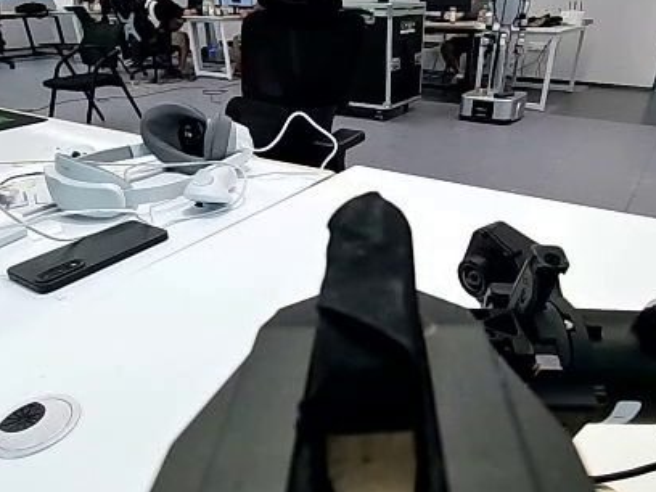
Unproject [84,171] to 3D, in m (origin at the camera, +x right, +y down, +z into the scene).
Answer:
(-0.329, -0.100, 0.700)

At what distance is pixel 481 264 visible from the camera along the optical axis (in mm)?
230

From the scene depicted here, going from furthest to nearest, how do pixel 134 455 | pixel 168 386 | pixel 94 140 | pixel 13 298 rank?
1. pixel 94 140
2. pixel 13 298
3. pixel 168 386
4. pixel 134 455

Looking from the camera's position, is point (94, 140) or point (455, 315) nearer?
point (455, 315)

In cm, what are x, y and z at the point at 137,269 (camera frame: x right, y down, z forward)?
(-21.3, 2.7, 56.7)

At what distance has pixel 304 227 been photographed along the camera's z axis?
0.645 m

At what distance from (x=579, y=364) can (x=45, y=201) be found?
0.791 meters

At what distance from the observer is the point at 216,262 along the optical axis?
57.2cm

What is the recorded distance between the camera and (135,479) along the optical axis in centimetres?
31.2

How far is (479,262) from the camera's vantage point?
0.755ft

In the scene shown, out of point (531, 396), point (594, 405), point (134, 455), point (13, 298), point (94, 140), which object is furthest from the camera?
point (94, 140)

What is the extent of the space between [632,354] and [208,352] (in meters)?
0.332

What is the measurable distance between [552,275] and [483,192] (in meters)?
0.564

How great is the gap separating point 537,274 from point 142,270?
0.475 meters

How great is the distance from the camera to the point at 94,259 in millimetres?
578

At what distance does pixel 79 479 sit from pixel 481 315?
0.912ft

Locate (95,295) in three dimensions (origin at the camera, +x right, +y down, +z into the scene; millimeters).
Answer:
(-239, 52, 524)

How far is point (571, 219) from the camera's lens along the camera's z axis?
0.631m

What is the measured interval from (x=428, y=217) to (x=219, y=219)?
0.287 m

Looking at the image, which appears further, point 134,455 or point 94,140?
point 94,140

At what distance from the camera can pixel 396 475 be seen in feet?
0.232

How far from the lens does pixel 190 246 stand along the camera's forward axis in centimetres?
61.2

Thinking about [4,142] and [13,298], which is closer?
[13,298]
